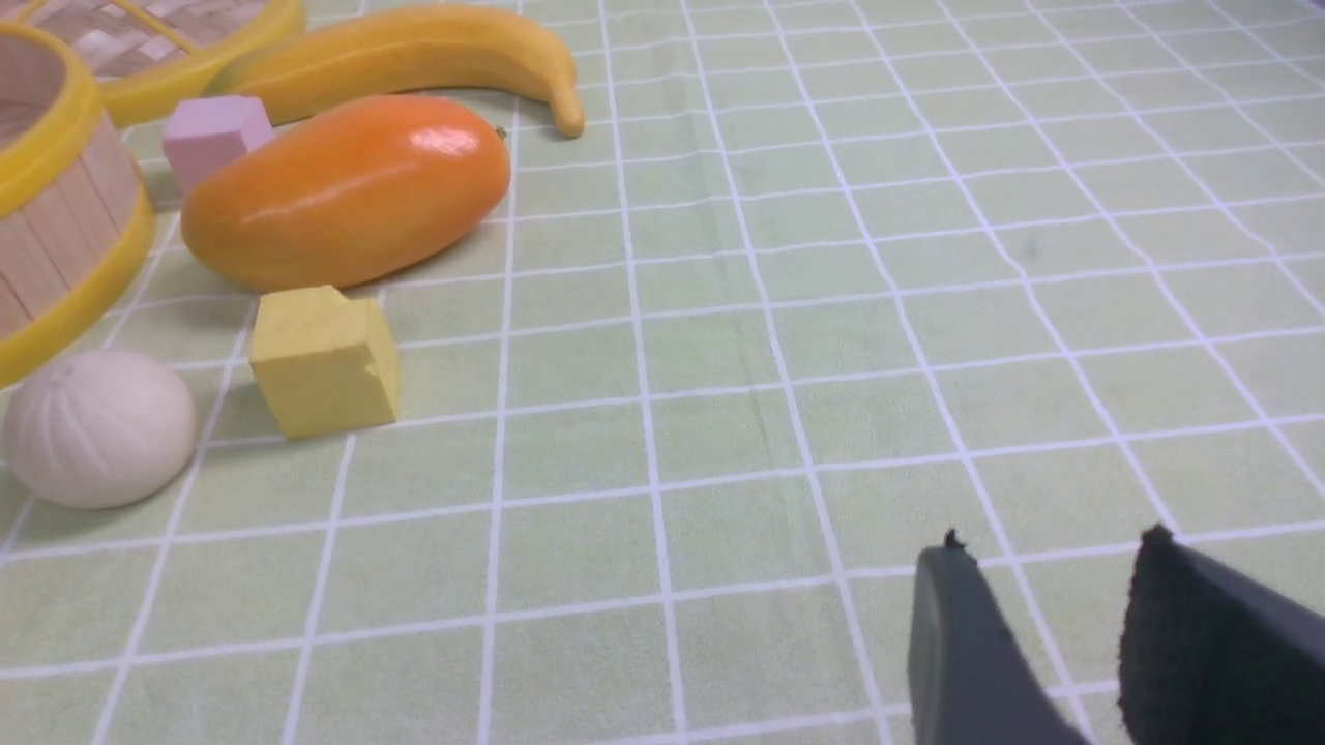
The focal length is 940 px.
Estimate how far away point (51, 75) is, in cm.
39.3
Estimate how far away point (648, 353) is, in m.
0.333
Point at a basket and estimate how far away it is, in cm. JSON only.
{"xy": [76, 208], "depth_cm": 34.9}
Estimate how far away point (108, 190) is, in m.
0.369
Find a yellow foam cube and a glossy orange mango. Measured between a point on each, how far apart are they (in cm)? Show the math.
Yellow foam cube: at (324, 358), depth ≈ 29.0 cm
Glossy orange mango: at (370, 187), depth ≈ 34.5 cm
Difference across the image ≈ 6.5 cm
Depth difference = 34.5 - 29.0 = 5.5 cm
Distance = √(difference across the image² + depth difference²) = √(6.5² + 5.5²) = 8.5 cm
